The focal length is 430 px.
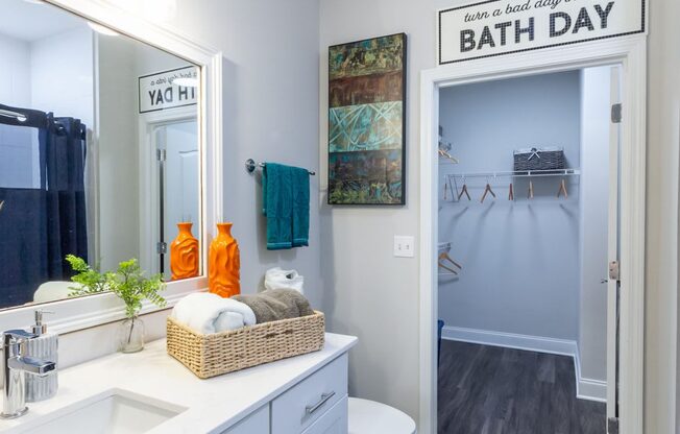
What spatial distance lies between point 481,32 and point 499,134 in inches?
82.0

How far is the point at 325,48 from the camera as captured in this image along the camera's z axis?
7.72 ft

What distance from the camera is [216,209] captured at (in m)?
1.66

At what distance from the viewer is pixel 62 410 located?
93cm

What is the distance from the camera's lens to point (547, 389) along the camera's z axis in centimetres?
304

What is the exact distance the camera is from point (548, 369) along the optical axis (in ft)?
11.1

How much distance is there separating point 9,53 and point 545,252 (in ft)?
12.5

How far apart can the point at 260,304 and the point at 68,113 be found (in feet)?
2.46

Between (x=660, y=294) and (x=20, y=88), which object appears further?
(x=660, y=294)

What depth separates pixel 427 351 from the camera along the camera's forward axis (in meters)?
2.11

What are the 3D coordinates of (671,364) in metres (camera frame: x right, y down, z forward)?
(1.12, 0.50, 1.45)

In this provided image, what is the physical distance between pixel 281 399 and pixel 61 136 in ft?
2.99

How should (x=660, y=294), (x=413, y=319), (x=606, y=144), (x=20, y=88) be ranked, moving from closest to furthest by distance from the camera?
(x=20, y=88) → (x=660, y=294) → (x=413, y=319) → (x=606, y=144)

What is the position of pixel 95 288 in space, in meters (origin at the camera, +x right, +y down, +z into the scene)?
(-0.71, 0.21, 1.25)

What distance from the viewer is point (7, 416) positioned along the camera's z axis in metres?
0.87

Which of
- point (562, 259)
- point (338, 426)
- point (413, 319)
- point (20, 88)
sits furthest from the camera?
point (562, 259)

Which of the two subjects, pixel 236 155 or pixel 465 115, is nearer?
pixel 236 155

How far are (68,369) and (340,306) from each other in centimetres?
140

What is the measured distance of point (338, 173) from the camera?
229cm

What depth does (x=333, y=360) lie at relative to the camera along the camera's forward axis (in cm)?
130

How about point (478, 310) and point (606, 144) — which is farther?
point (478, 310)

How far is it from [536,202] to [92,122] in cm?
349

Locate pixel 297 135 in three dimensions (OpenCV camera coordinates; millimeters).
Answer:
(-212, -410, 2154)
